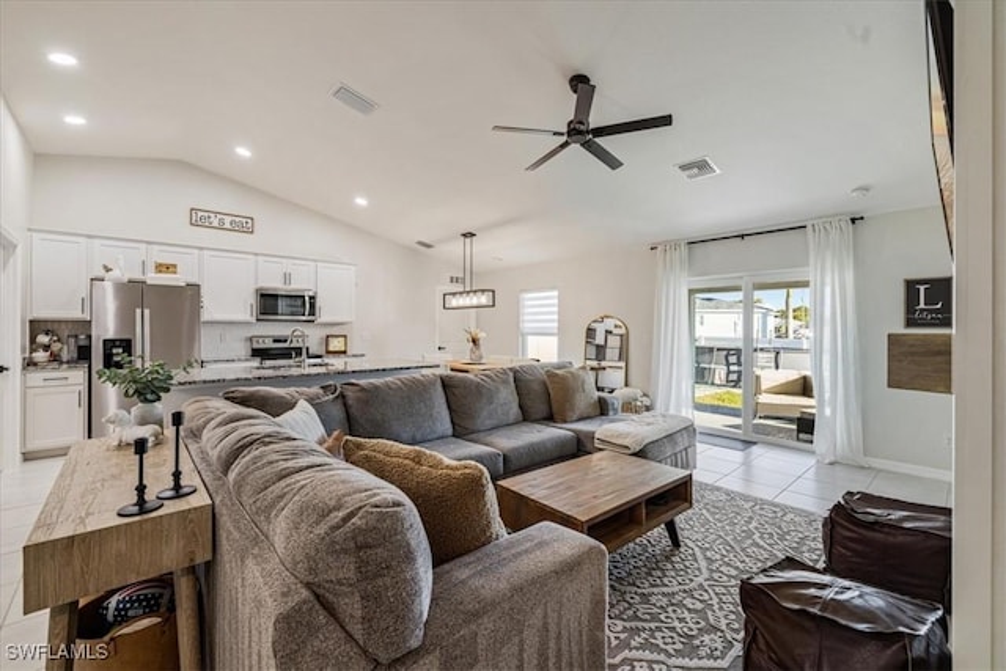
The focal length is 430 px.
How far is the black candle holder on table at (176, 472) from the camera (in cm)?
132.9
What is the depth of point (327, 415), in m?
2.855
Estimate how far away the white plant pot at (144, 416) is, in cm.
203.5
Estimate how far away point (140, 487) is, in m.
1.218
